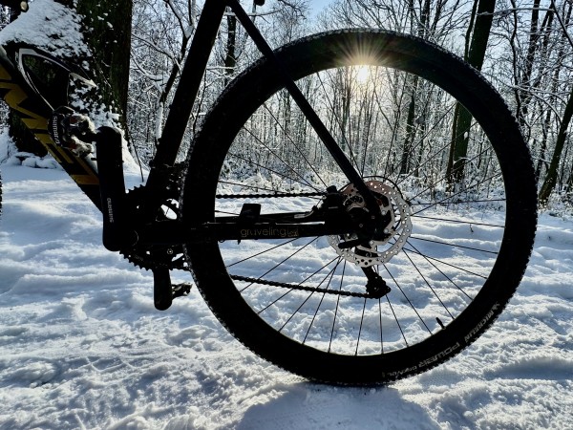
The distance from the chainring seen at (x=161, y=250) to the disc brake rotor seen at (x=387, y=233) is 0.388 meters.
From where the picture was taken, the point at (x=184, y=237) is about 0.660 meters away.
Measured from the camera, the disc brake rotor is 0.697 meters away.
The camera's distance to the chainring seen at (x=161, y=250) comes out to 0.706 meters.
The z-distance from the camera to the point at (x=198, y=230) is 0.660 meters.
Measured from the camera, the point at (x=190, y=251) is 0.672 meters away.
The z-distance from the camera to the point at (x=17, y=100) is 0.702 meters.
